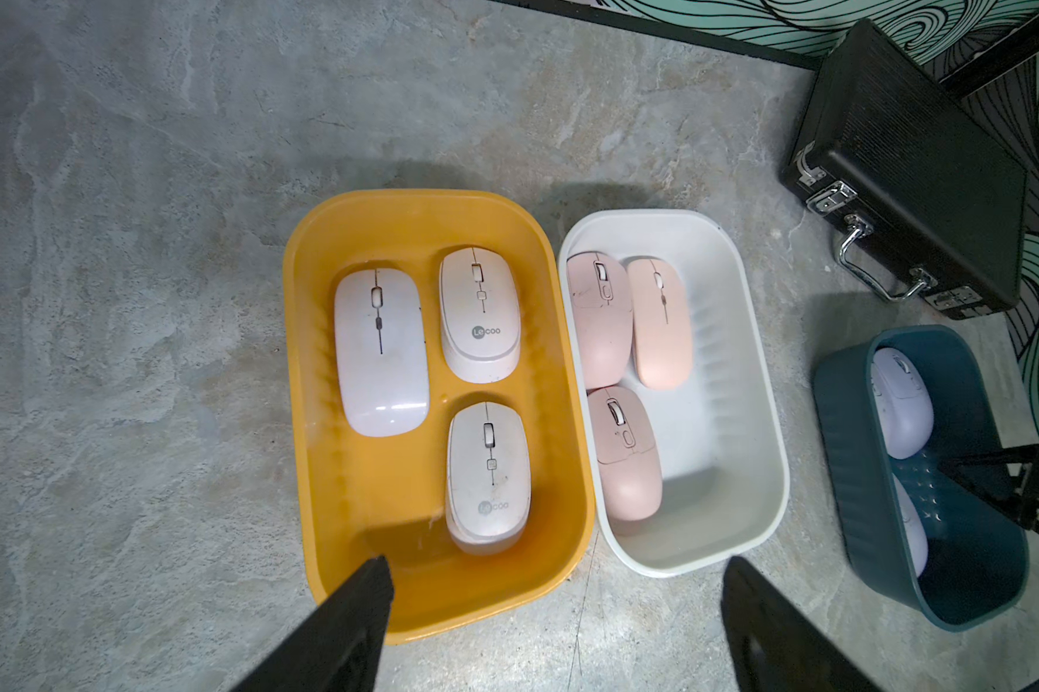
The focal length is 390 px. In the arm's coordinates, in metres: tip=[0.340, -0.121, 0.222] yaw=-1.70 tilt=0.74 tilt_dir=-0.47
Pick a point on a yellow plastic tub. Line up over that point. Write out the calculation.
Yellow plastic tub: at (369, 483)
Spot straight below the gripper: (475, 487)
Offset right in the image: about -0.071 m
Offset up in the image: about 0.002 m
Image right, in the arm's axes = (cos(yaw), sin(yaw)) = (cos(-1.70), sin(-1.70)) = (-0.129, -0.992)
Image up, in the arm's axes = (-sin(yaw), cos(yaw)) = (0.992, -0.129)
Move = offset right * image right + offset up * image up = -0.071 * (-0.129, -0.992) + 0.002 * (0.992, -0.129) = (0.011, 0.070) m
New position = tip + move = (0.340, -0.121) + (0.011, 0.070) = (0.351, -0.051) m
Length of the move = sqrt(0.011^2 + 0.070^2) = 0.071 m
Already lined up (within 0.02 m)? 0.071 >= 0.02, so no
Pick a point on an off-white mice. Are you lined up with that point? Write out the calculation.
Off-white mice: at (489, 459)
Spot straight below the gripper: (475, 487)
Offset right in the image: about 0.010 m
Offset up in the image: about 0.017 m
Image right, in the arm's axes = (cos(yaw), sin(yaw)) = (cos(-1.70), sin(-1.70)) = (-0.129, -0.992)
Image up, in the arm's axes = (-sin(yaw), cos(yaw)) = (0.992, -0.129)
Move = offset right * image right + offset up * image up = 0.010 * (-0.129, -0.992) + 0.017 * (0.992, -0.129) = (0.016, -0.012) m
New position = tip + move = (0.340, -0.121) + (0.016, -0.012) = (0.356, -0.133) m
Length of the move = sqrt(0.016^2 + (-0.012)^2) = 0.02000 m
Lined up (within 0.02 m)? 0.02000 >= 0.02, so no
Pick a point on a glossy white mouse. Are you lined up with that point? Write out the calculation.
Glossy white mouse: at (380, 337)
Spot straight below the gripper: (475, 487)
Offset right in the image: about -0.069 m
Offset up in the image: about 0.095 m
Image right, in the arm's axes = (cos(yaw), sin(yaw)) = (cos(-1.70), sin(-1.70)) = (-0.129, -0.992)
Image up, in the arm's axes = (-sin(yaw), cos(yaw)) = (0.992, -0.129)
Move = offset right * image right + offset up * image up = -0.069 * (-0.129, -0.992) + 0.095 * (0.992, -0.129) = (0.103, 0.056) m
New position = tip + move = (0.340, -0.121) + (0.103, 0.056) = (0.443, -0.065) m
Length of the move = sqrt(0.103^2 + 0.056^2) = 0.117 m
Lined up (within 0.02 m)? 0.117 >= 0.02, so no
